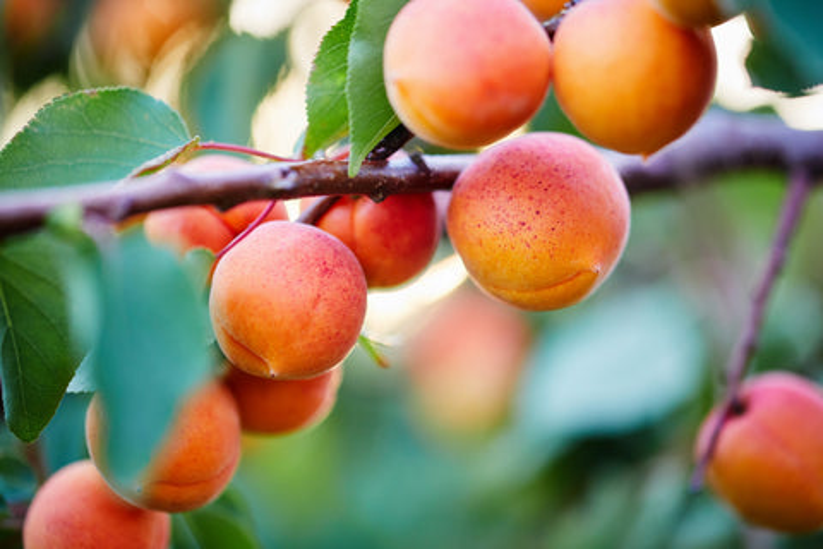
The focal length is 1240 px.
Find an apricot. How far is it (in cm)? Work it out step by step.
Position in the image: (539, 220)
Edge pixels: (450, 234), (628, 206)
Span in the image = sqrt((628 - 450)^2 + (234 - 206)^2) = 180 px
Real span ≈ 4.5 cm
Depth = focal length * real span / span in the image = 1240 * 4.5 / 180 = 31.0 cm
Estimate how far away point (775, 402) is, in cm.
42.4
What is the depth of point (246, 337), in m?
0.296
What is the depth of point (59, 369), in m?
0.312
